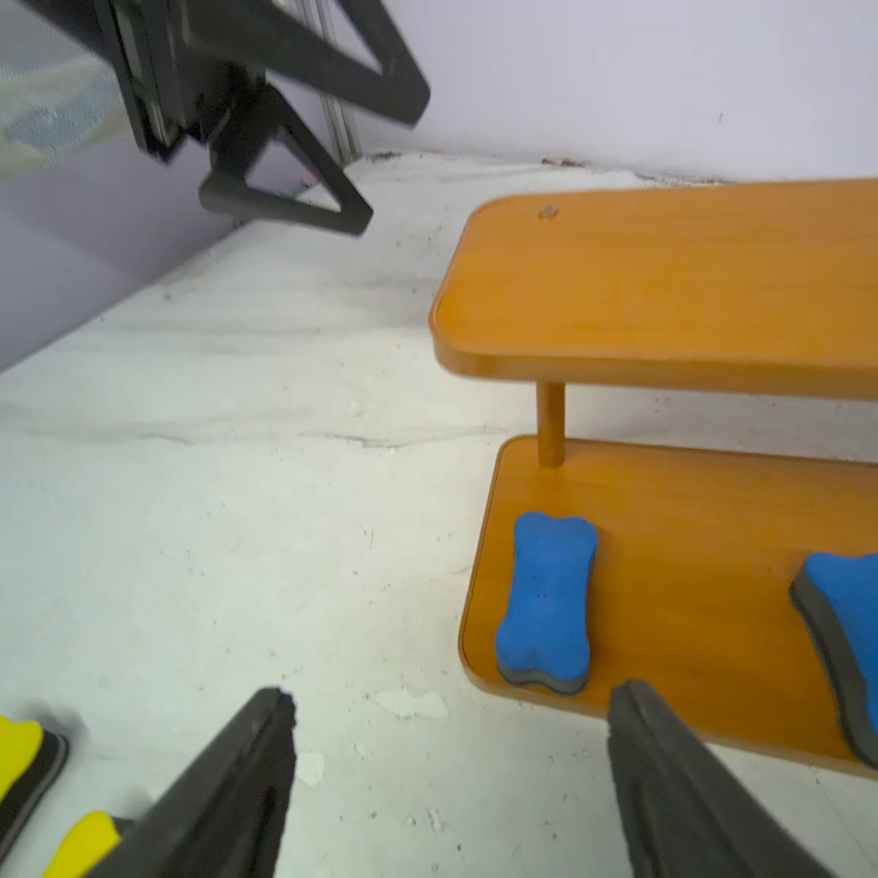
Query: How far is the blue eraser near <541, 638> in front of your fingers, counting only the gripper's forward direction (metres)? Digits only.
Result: 0.079
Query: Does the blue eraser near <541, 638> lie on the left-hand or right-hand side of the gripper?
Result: right
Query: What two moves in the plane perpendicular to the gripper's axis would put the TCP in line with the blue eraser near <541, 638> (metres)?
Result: right by 0.036, down by 0.070
